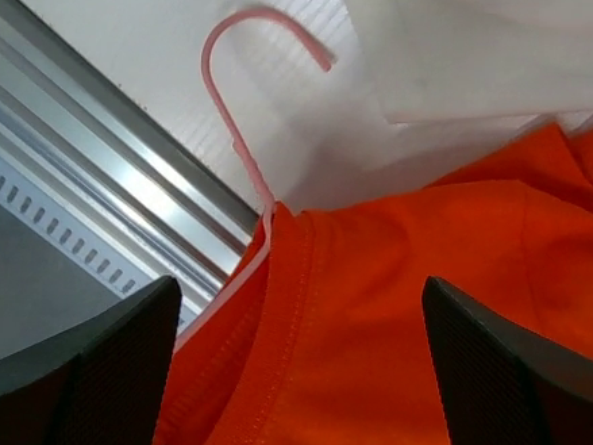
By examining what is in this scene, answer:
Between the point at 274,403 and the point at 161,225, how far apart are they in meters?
0.147

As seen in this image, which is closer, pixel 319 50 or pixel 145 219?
pixel 319 50

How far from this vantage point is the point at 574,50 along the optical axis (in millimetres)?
195

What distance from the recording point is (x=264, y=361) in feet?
0.769

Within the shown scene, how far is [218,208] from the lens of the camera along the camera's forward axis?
315 millimetres

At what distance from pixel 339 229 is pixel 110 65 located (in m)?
0.154

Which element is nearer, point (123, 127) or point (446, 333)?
point (446, 333)

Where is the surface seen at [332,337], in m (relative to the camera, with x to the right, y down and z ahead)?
(0.016, 0.051, 0.236)

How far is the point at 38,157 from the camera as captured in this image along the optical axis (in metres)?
0.330

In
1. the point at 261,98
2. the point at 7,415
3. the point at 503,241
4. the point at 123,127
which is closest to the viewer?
the point at 7,415

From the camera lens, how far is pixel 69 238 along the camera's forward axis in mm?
368

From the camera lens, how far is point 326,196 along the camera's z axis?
28.9 cm

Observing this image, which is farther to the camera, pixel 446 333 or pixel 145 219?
pixel 145 219

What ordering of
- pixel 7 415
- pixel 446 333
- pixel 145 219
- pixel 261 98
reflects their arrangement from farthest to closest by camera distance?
pixel 145 219
pixel 261 98
pixel 446 333
pixel 7 415

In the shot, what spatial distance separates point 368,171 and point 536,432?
205 mm

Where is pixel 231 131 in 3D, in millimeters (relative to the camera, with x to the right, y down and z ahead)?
(-34, -47, 277)

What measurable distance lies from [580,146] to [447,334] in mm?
147

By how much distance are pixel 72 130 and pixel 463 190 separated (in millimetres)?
227

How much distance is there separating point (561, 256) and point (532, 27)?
0.094 metres

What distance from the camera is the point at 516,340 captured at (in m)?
0.095

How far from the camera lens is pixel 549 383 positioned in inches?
2.86

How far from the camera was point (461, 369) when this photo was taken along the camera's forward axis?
11.2 cm

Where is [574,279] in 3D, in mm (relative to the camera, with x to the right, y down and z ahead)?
(118, 24, 220)
